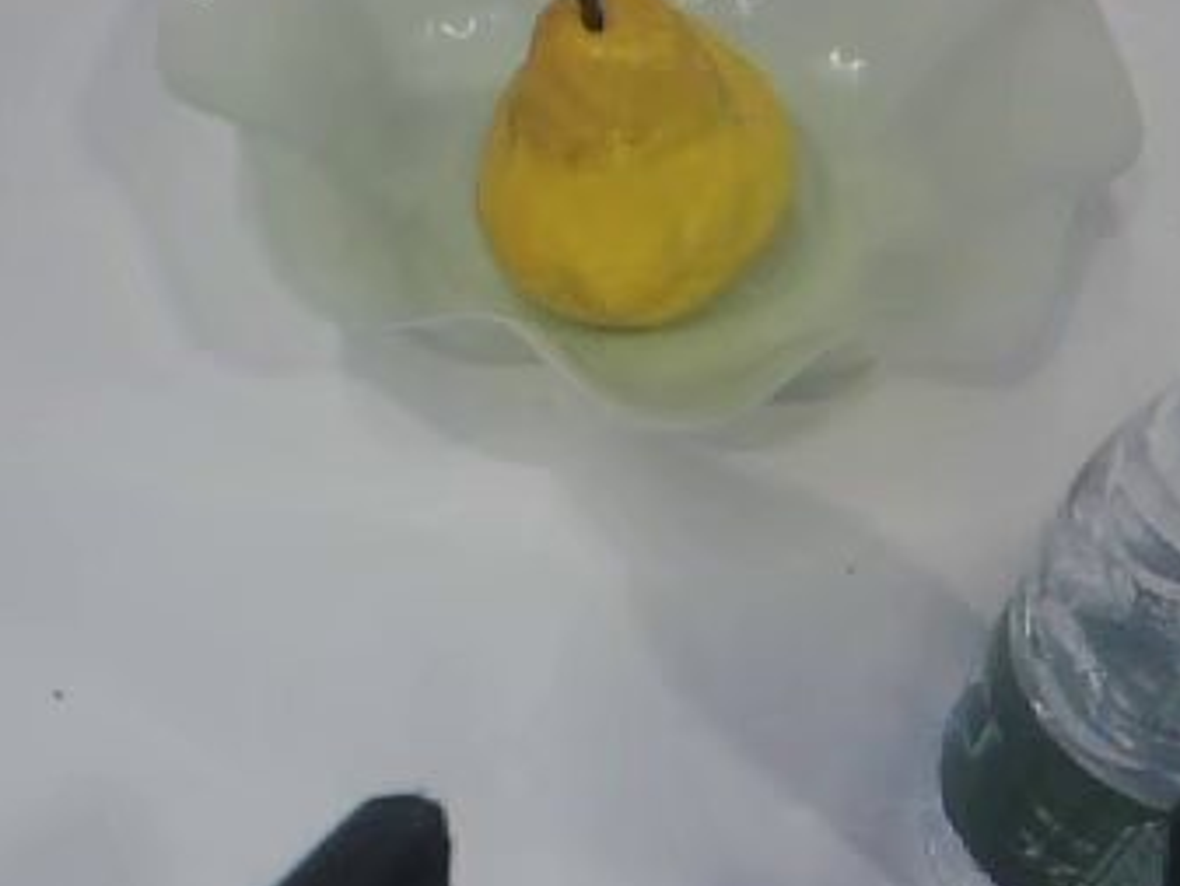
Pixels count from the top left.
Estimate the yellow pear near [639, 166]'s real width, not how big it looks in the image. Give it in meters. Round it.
0.07 metres.
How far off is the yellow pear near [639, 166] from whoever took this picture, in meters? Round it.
0.36 metres.
